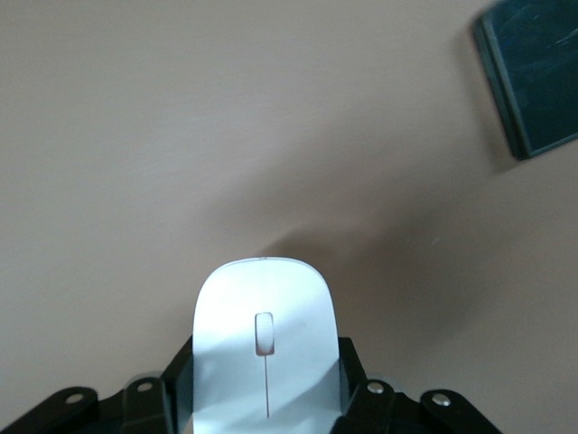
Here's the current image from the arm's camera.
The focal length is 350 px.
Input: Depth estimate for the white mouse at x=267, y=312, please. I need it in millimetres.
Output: That's 139 millimetres.
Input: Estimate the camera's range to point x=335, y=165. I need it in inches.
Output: It's roughly 8.1 inches from the lens.
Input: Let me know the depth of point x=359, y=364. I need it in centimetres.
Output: Roughly 12.8 centimetres.
